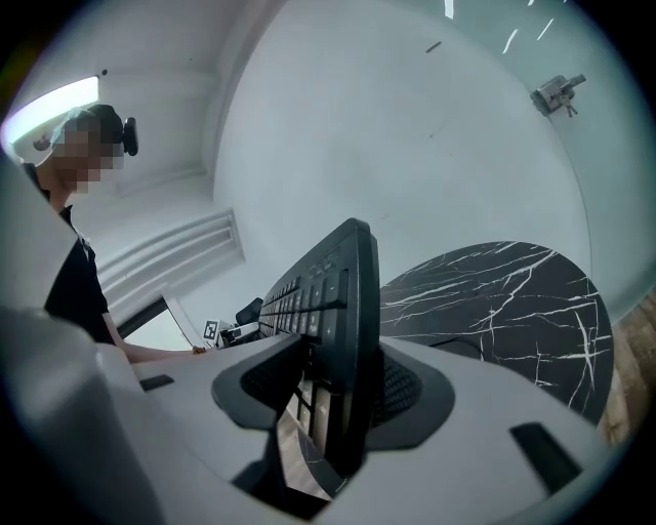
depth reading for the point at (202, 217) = 126.5 cm
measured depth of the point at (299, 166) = 81.0 cm
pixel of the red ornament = No red ornament visible
